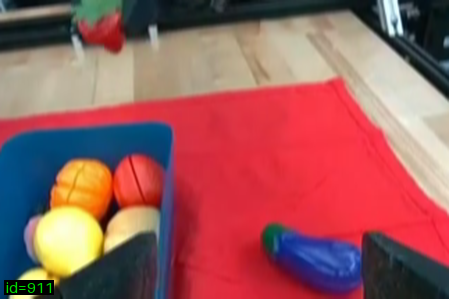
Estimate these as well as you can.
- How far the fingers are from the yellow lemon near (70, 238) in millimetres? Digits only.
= 203
